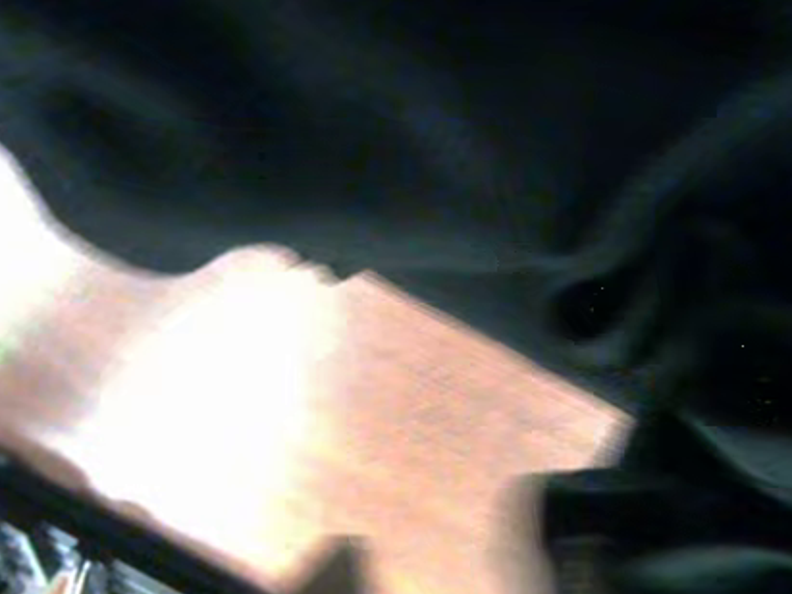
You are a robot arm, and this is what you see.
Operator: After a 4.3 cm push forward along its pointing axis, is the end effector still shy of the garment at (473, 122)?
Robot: Nope.
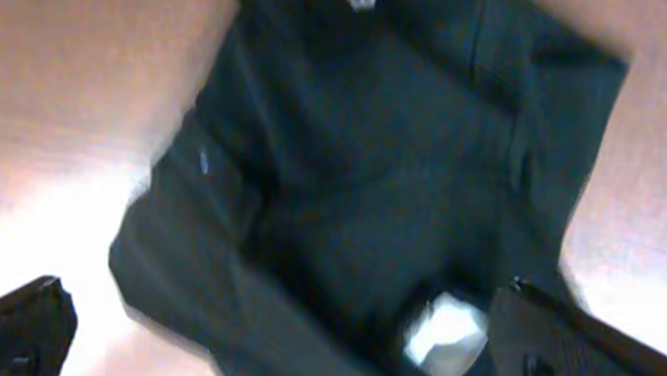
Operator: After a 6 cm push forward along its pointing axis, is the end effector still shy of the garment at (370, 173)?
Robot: Yep.
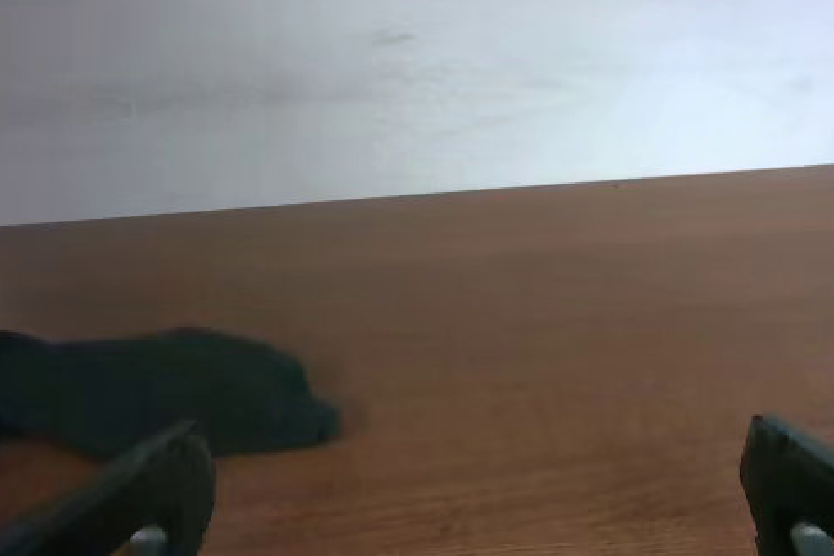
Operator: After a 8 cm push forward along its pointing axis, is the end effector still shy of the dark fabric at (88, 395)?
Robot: Yep.
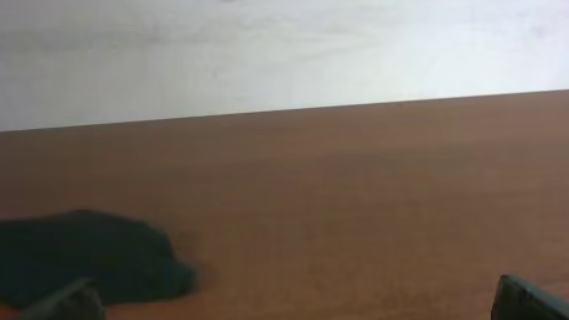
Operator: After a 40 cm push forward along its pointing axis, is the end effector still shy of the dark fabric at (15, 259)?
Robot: Nope.
